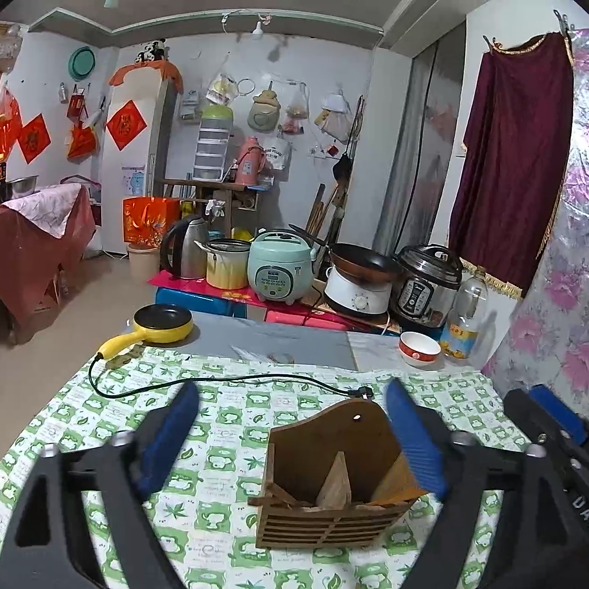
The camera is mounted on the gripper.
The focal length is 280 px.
Q1. Does nudging the mint rice cooker at (x=279, y=269) toward the left edge of the picture mean closing in on the kettle sideways?
A1. yes

Q2. Suppose the kettle gets nudged to the right in the picture; would it end up more centred?
A2. yes

